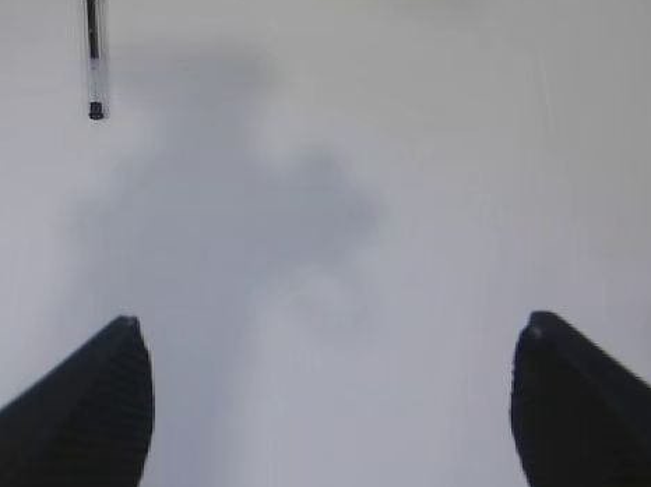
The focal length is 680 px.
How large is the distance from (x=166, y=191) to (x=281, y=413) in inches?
5.65

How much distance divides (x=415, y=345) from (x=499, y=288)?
63mm

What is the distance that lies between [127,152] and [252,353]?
0.140 meters

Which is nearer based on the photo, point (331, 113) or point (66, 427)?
point (66, 427)

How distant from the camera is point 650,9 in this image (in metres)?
0.468

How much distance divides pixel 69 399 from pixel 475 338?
0.340m

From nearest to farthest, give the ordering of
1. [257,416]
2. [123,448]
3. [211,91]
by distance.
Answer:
1. [123,448]
2. [257,416]
3. [211,91]

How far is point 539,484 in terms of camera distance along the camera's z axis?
0.111 m

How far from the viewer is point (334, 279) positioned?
0.405 m

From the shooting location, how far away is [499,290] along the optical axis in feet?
1.358

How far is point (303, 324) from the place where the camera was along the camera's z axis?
398 mm

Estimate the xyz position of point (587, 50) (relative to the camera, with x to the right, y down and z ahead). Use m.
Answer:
(0.178, -0.131, 0.456)

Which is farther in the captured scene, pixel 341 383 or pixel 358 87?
pixel 358 87

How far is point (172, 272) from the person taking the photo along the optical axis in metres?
0.397

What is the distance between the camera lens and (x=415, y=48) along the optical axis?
1.458ft

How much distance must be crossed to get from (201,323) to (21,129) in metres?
0.157

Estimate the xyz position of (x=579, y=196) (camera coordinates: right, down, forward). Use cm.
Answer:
(16.1, -3.0, 43.3)

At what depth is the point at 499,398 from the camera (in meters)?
0.400

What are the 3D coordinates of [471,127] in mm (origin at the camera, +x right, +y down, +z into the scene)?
(94, -75, 436)

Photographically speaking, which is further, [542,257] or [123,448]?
[542,257]

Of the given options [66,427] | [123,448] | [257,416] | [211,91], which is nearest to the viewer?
[66,427]

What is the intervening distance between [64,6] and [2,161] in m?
0.107

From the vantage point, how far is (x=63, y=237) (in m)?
0.395
